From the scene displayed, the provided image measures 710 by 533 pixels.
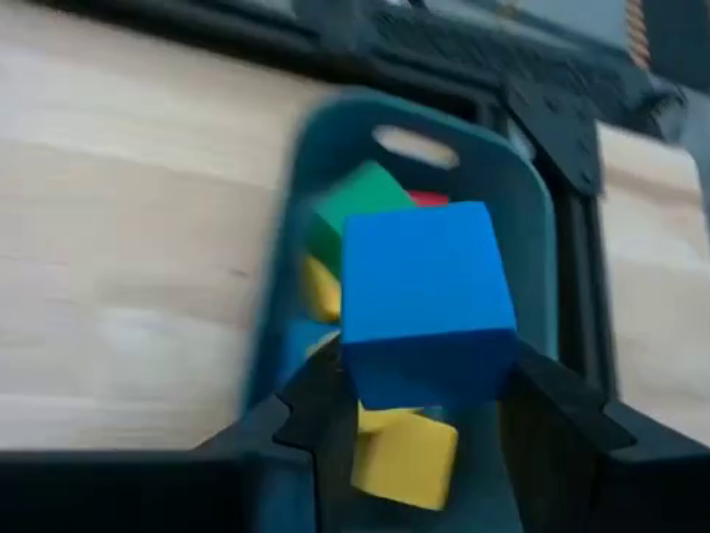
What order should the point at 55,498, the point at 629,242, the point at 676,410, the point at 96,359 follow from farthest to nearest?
the point at 629,242 > the point at 676,410 > the point at 96,359 > the point at 55,498

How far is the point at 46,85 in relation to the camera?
0.660 feet

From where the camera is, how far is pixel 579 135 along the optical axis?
256 millimetres

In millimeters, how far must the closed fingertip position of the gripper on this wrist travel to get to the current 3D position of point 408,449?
74

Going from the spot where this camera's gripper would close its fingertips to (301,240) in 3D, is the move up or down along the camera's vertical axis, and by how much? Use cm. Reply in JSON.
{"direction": "up", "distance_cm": 2.8}

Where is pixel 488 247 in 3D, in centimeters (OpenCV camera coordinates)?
(2.5, -0.3, 8.8)

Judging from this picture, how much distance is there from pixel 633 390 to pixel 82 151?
28.5 centimetres

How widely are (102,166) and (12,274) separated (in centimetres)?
5.2

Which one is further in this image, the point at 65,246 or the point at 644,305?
the point at 644,305

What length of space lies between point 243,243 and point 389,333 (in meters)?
0.14

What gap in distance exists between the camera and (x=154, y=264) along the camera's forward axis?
194mm

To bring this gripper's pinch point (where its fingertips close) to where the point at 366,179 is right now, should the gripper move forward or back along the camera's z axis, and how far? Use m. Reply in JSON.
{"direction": "forward", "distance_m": 0.054}

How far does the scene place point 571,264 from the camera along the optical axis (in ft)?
0.78

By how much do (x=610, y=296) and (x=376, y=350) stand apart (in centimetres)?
22.6

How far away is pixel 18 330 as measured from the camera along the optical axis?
0.17 m

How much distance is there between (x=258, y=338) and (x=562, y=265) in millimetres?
161

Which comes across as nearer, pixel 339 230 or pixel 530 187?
pixel 339 230

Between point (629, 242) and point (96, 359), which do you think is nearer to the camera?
point (96, 359)

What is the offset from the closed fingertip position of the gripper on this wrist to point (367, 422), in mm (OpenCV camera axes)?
(-12, 35, 56)

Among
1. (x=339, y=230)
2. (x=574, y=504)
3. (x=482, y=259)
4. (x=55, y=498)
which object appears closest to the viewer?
(x=55, y=498)

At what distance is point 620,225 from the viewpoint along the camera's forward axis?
27.9 cm

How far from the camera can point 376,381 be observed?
0.291ft

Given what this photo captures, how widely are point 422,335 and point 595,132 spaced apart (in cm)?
23.5

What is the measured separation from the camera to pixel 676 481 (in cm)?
4.4

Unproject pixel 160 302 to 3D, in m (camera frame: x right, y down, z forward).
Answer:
(-0.075, 0.014, 0.190)

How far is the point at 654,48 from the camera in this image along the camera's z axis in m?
1.80

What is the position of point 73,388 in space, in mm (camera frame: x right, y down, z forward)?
(-99, 43, 173)
